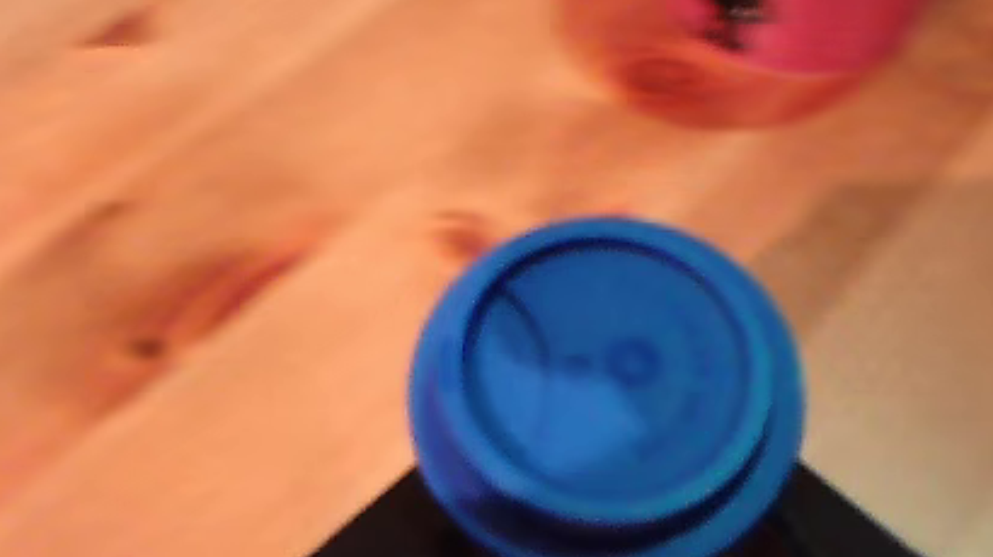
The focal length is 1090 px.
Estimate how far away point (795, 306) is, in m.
0.23
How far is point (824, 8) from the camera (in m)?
0.25
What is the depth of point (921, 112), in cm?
26.7
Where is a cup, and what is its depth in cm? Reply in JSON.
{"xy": [606, 379], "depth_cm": 9.5}
